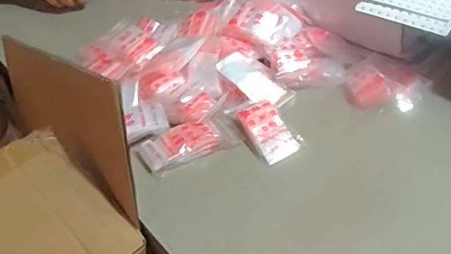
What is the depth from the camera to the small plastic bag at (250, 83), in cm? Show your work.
Edge pixels: (225, 56), (281, 106)
Actual size parallel to the image plane ≈ 10.1 cm
Size in pixels = √((281 - 225)² + (106 - 56)²) = 75 px
Focal length ≈ 450 px
Distance = focal length × actual size / size in pixels = 450 × 10.1 / 75 = 60.6 cm
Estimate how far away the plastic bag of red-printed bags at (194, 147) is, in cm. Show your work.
Edge pixels: (141, 160), (235, 125)
Actual size parallel to the image plane ≈ 11.9 cm
Size in pixels = √((235 - 141)² + (160 - 125)²) = 100 px
Distance = focal length × actual size / size in pixels = 450 × 11.9 / 100 = 53.5 cm
